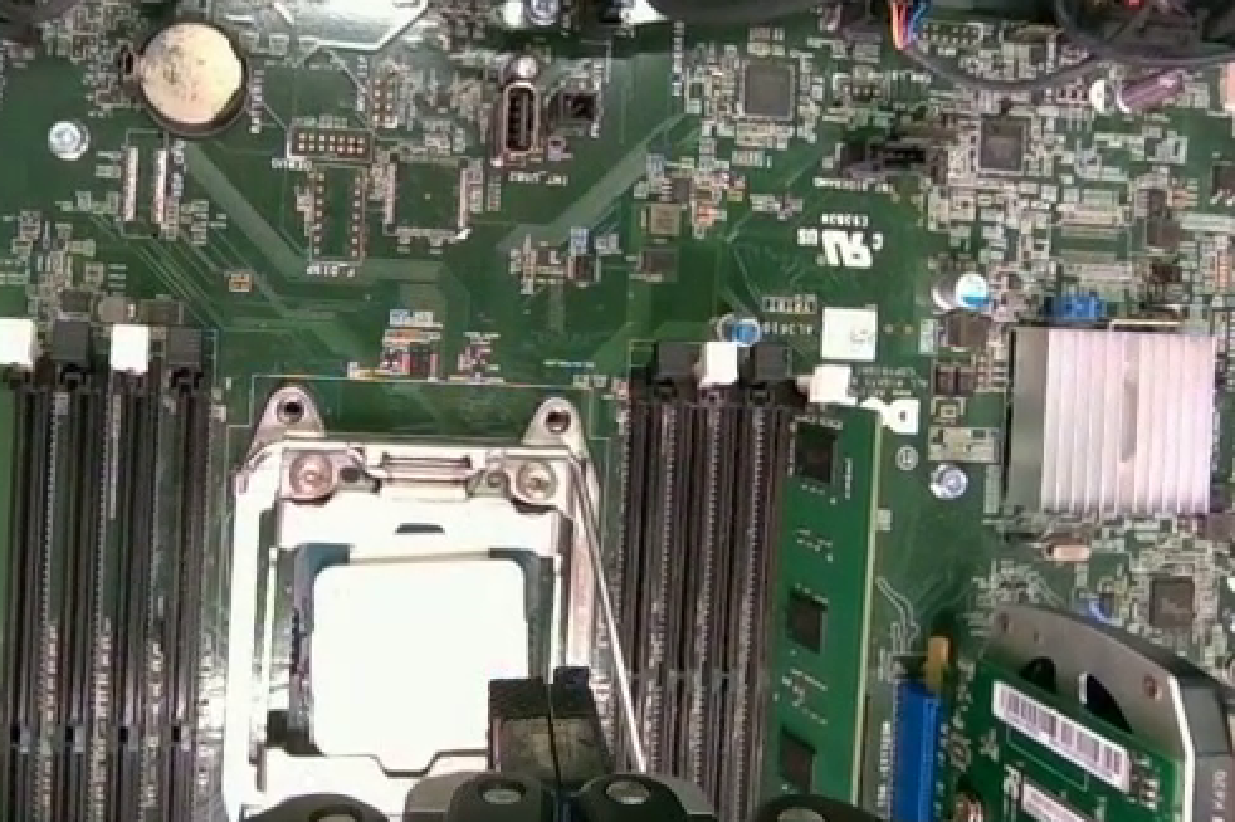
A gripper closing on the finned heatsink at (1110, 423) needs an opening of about 5 centimetres.
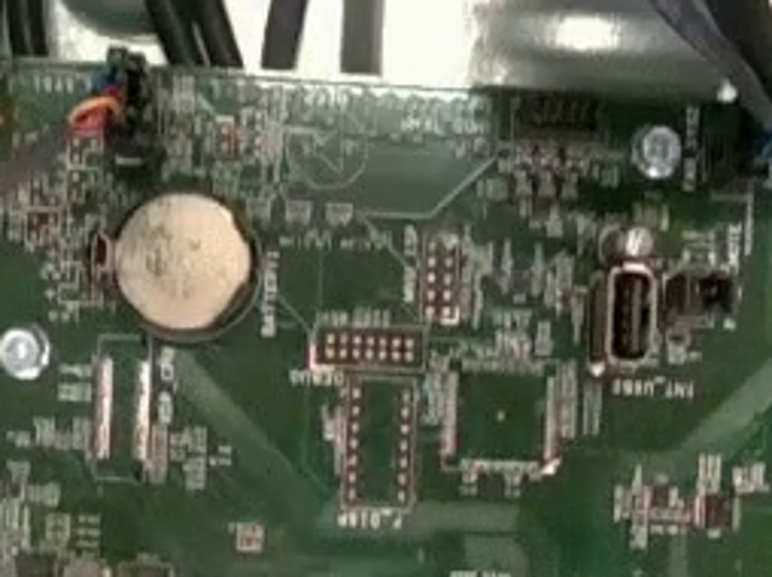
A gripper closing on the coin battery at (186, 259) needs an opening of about 2 centimetres.
